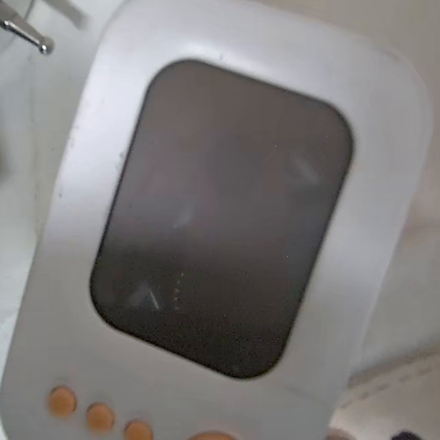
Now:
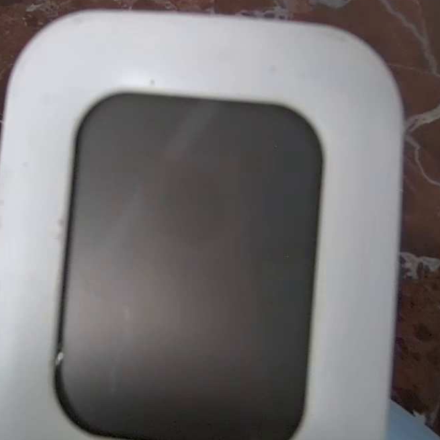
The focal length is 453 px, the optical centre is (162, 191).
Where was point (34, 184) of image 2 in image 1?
moved
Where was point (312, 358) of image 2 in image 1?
moved
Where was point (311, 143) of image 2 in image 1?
moved
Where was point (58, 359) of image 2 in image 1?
moved
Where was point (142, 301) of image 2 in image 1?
moved
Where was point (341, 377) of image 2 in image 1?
moved
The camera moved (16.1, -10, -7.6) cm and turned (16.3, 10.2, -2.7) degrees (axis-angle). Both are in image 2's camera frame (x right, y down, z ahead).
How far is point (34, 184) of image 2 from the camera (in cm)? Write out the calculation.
In image 1: it moved, so can't triangulate
Depth by eye ≈ 7.4 cm
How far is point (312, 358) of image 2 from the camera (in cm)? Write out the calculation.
In image 1: it moved, so can't triangulate
Depth by eye ≈ 7.0 cm
